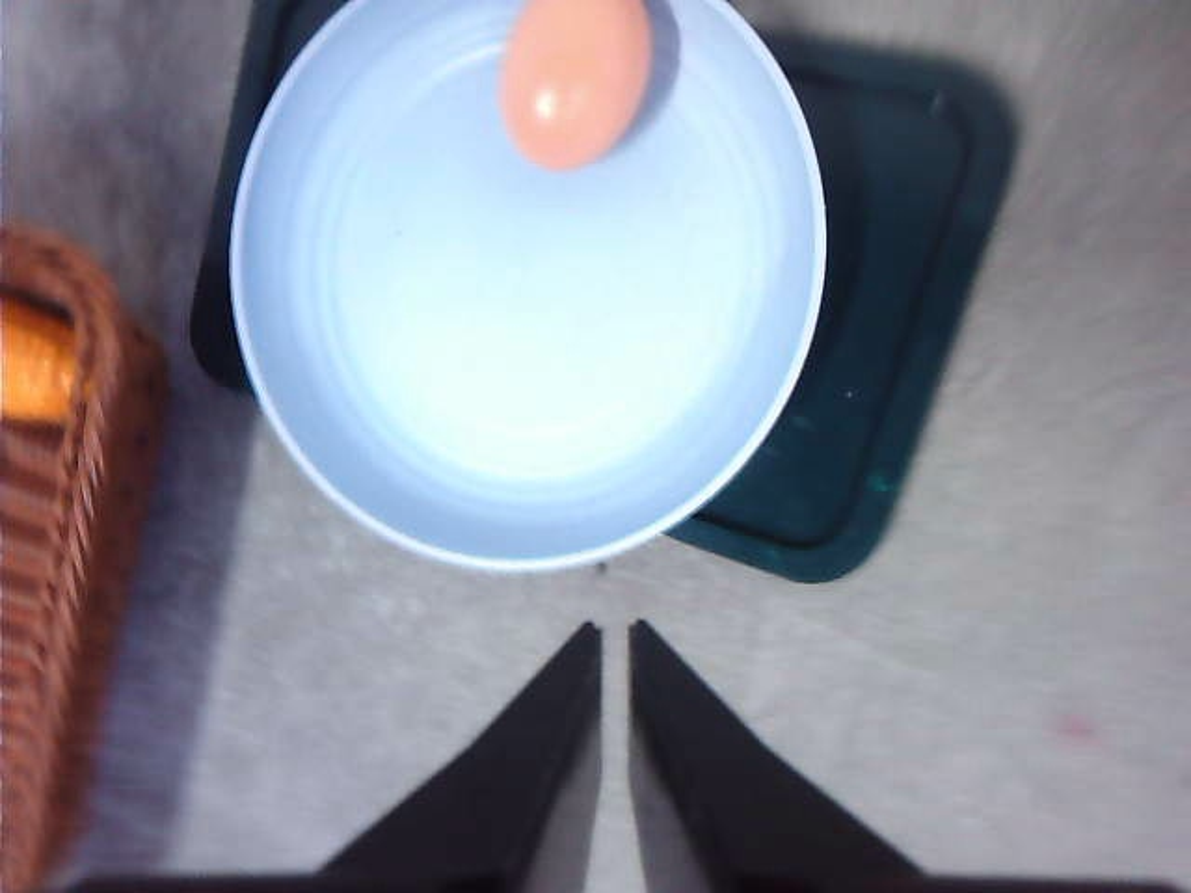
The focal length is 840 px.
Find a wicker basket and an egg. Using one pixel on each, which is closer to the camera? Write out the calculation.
Wicker basket: at (77, 479), depth ≈ 28.0 cm
Egg: at (577, 56), depth ≈ 25.1 cm
Depths: 25.1 < 28.0
Closer: egg
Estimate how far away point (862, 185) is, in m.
0.278
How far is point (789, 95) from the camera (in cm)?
25.3
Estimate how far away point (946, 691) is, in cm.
28.3
